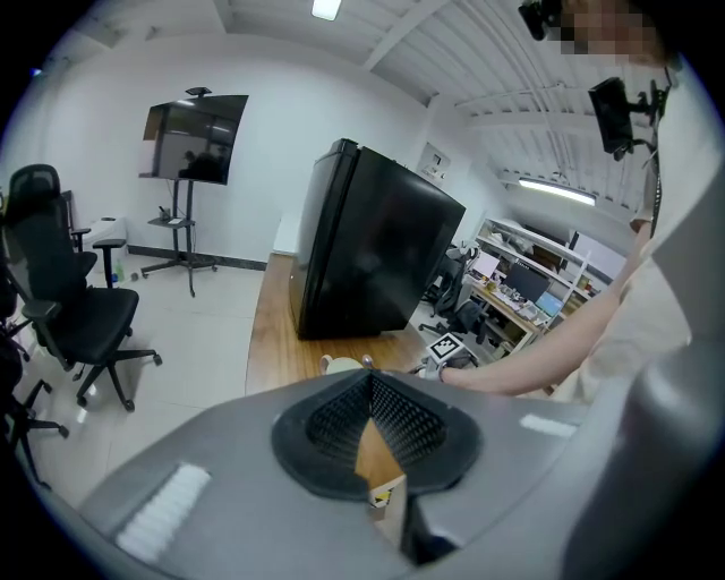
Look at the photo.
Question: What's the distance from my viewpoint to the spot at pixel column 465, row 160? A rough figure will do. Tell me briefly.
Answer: Close to 196 centimeters.

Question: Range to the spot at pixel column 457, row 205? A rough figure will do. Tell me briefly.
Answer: Roughly 41 centimeters.

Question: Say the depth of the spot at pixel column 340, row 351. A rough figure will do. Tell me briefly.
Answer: Roughly 47 centimeters.

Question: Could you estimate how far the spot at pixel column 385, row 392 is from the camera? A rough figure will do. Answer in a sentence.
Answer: It's 9 centimeters away.

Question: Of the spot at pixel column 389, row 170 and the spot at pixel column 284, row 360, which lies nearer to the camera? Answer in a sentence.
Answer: The spot at pixel column 389, row 170 is closer.

